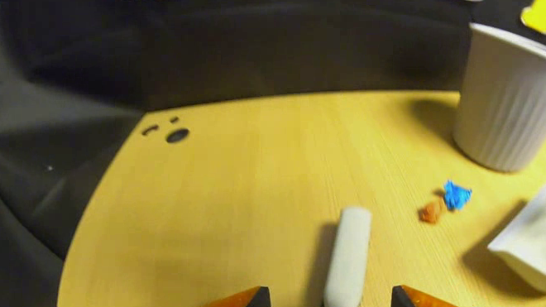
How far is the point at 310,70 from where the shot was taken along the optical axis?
22.59 inches

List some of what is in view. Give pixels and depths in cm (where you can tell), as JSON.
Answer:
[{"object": "worktop", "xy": [243, 200], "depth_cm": 38.3}, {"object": "small broom", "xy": [344, 283]}]

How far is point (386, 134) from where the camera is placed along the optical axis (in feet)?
1.51

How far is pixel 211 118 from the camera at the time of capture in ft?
1.98

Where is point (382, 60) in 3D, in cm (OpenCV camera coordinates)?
(24.3, -25.1, 54.3)

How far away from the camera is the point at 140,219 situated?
14.98 inches

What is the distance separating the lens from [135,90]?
0.58 m

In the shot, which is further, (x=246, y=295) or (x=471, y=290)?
(x=471, y=290)

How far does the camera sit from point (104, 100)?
1.934 ft

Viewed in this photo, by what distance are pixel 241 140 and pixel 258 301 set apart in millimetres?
412

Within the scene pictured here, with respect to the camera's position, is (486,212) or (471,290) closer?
(471,290)

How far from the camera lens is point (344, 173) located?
15.48 inches

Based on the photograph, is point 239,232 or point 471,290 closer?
point 471,290

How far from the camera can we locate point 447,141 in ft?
1.38

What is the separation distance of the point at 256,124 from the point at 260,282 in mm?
362

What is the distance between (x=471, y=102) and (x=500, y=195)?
18.6 centimetres

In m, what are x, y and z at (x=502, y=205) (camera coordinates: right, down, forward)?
(0.339, 0.085, 0.278)

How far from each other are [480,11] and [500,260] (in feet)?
2.01
